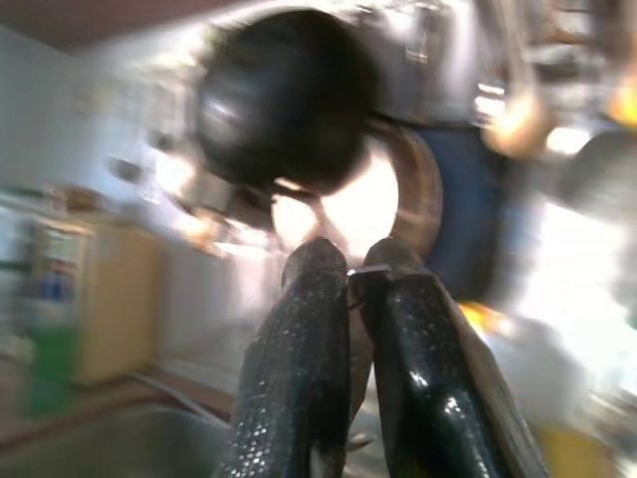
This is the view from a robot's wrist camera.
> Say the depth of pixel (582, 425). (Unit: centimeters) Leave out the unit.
48.0
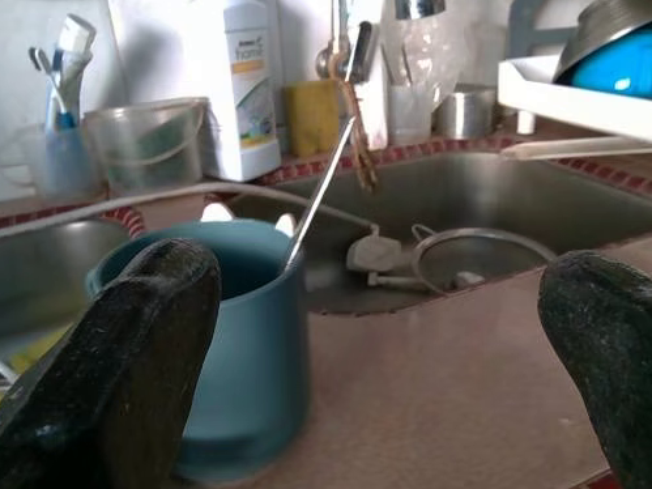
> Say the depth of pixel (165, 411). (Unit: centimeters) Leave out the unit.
7.7
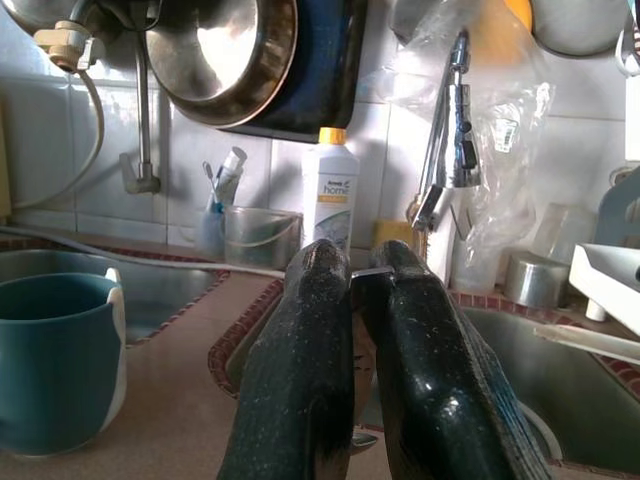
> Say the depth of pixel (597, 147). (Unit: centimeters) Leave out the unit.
60.0
